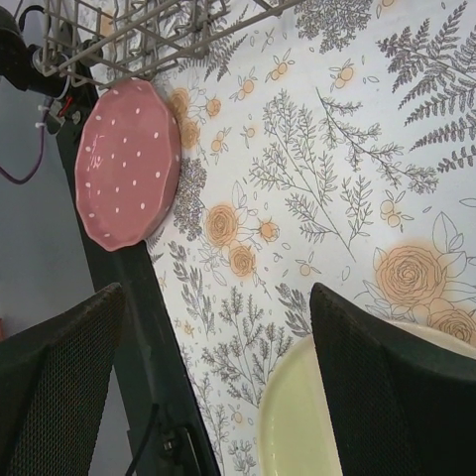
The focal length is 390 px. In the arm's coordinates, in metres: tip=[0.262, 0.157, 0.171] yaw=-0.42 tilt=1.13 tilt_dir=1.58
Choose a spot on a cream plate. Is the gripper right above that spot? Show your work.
Cream plate: pixel (295, 431)
Going straight down, the gripper lands at: (373, 285)
Gap right in the image: about -0.063 m
Gap up in the image: about -0.112 m
Image right, in the arm's axes = (cos(yaw), sin(yaw)) = (cos(-0.42), sin(-0.42)) = (0.913, -0.408)
Image up, in the arm's axes = (-sin(yaw), cos(yaw)) = (0.408, 0.913)
Move = gap right * image right + gap up * image up = -0.063 * (0.913, -0.408) + (-0.112) * (0.408, 0.913) = (-0.103, -0.077) m
Goal = tip + move = (0.262, 0.157) + (-0.103, -0.077) = (0.159, 0.080) m
Distance to move = sqrt((-0.103)^2 + (-0.077)^2) = 0.129 m
Lined up (within 0.02 m)? 0.129 >= 0.02, so no
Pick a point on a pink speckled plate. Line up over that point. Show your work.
Pink speckled plate: pixel (127, 161)
Going straight down, the gripper lands at: (373, 285)
Gap right in the image: about -0.279 m
Gap up in the image: about 0.142 m
Image right, in the arm's axes = (cos(yaw), sin(yaw)) = (cos(-0.42), sin(-0.42)) = (0.913, -0.408)
Image up, in the arm's axes = (-sin(yaw), cos(yaw)) = (0.408, 0.913)
Move = gap right * image right + gap up * image up = -0.279 * (0.913, -0.408) + 0.142 * (0.408, 0.913) = (-0.197, 0.243) m
Goal = tip + move = (0.262, 0.157) + (-0.197, 0.243) = (0.065, 0.400) m
Distance to move = sqrt((-0.197)^2 + 0.243^2) = 0.313 m
Lined up already (within 0.02 m)? 0.313 >= 0.02, so no
